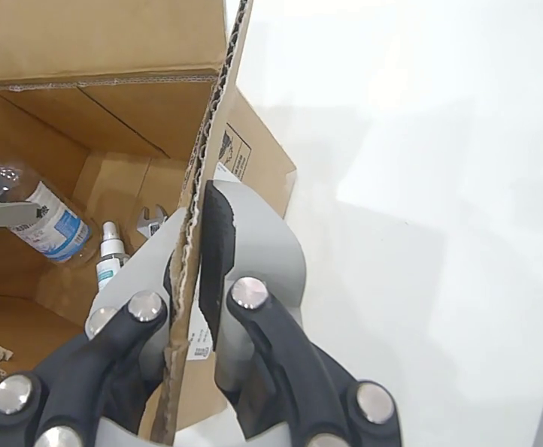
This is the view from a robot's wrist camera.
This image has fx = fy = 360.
1. Please report how much more distance separates the camera from pixel x=195, y=77 than from pixel x=316, y=385.
Options: 19.8cm | 13.4cm
13.4cm
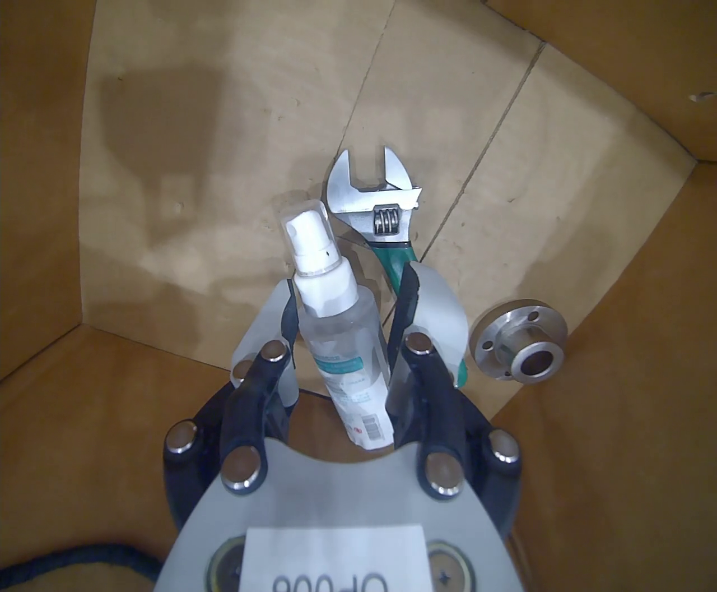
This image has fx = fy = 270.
2. Please report how much more distance separates the camera from pixel x=359, y=190 than from pixel x=266, y=425.
Options: 6.7cm | 14.3cm | 30.3cm
6.7cm
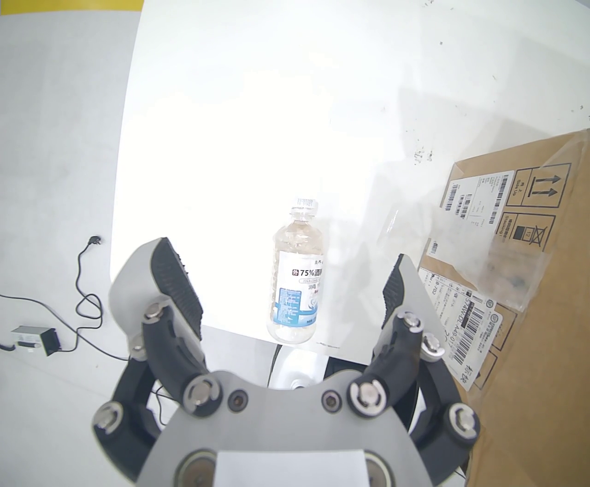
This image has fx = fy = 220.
3. Please report how much more distance separates the camera from pixel x=87, y=222 than from pixel x=434, y=365.
Options: 53.4cm | 89.0cm
89.0cm
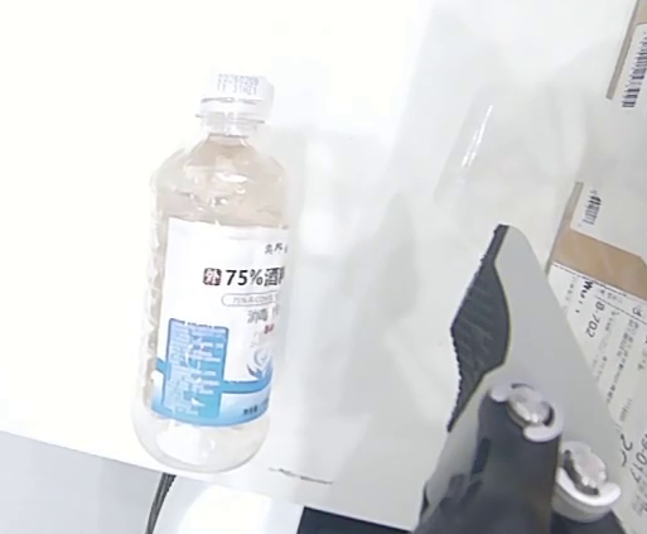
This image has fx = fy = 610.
4. Please report how much more distance separates the camera from pixel x=367, y=499 than from pixel x=626, y=155.
Options: 7.6cm | 3.6cm | 16.1cm
7.6cm
